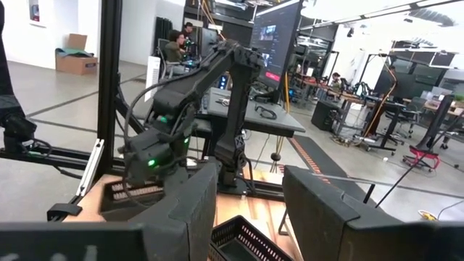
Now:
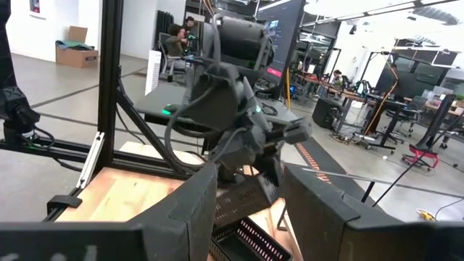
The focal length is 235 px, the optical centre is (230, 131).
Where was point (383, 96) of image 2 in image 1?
[382, 97]
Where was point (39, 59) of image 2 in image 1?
[39, 67]
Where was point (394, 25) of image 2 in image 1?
[391, 27]
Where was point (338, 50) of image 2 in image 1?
[336, 53]
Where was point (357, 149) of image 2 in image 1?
[357, 151]
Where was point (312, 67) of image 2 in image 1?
[311, 70]
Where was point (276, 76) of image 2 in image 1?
[274, 80]
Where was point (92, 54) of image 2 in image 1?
[91, 60]
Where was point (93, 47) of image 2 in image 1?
[92, 54]
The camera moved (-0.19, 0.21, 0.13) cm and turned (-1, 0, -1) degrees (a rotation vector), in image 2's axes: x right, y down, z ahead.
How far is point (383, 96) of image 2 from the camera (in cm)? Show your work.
Same point in image 1: (382, 97)
Lens distortion: small
With the camera's turn undone = (382, 97) rotated by (1, 0, 1) degrees = (383, 95)
Disparity in y = 95 − 96 = -1 px, too small to triangulate
Estimated depth ≈ 397.7 cm
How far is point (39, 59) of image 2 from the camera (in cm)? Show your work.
Same point in image 1: (39, 67)
Lens distortion: small
With the camera's turn undone = (39, 67) rotated by (1, 0, 1) degrees = (39, 59)
Disparity in x = 39 − 39 = 0 px, too small to triangulate
Estimated depth ≈ 478.0 cm
